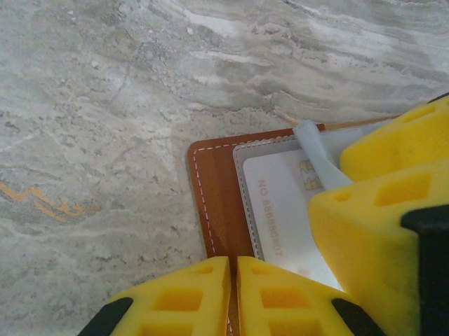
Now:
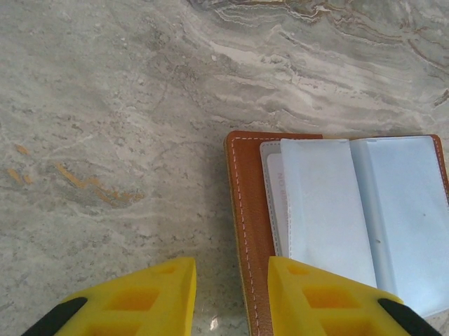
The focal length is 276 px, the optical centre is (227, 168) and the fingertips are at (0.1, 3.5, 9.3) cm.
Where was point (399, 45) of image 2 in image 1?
[433, 3]
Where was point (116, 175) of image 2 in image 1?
[64, 183]
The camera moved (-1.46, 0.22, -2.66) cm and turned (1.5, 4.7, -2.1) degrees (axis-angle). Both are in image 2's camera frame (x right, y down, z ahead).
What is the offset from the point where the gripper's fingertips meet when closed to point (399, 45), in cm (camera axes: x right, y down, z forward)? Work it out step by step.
Same point in image 1: (433, 3)
Lens distortion: small, but the shift is too small to rely on once the turn is undone
Estimated depth ≈ 19.0 cm
Right of the camera ≈ 12.0 cm
Down from the camera ≈ -8.6 cm
From the fingertips = (right, down, depth) - fingertips = (12.0, -8.6, 19.0) - (0.1, 3.5, 9.3) = (11.9, -12.1, 9.7) cm
Would the fingertips close on that exact spot? no
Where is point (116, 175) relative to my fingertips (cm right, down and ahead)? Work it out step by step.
Same point in image 1: (64, 183)
Lens distortion: small
Corrected for the turn = (64, 183) rotated by (-1.5, -4.7, 2.1) degrees = (31, 185)
Parallax in x = 31 - 116 = -85 px
Pixels from centre = 31 - 227 = -196 px
Depth = (focal length * move right - pixels from centre * move ahead) / parallax = (276 * (-1.46) - (-196) * (-2.66)) / (-85) = (-402.96 - 521.36) / (-85) = -924.32 / (-85) = 10.9 cm
Right of the camera = (x - centre x) * depth / focal length = (116 - 227) * 10.9 / 276 = -4.4 cm
Down from the camera = (y - centre y) * depth / focal length = (175 - 168) * 10.9 / 276 = 0.3 cm
From the fingertips = (right, down, depth) - fingertips = (-4.4, 0.3, 10.9) - (0.1, 3.5, 9.3) = (-4.5, -3.2, 1.6) cm
Would the fingertips close on that exact spot? no
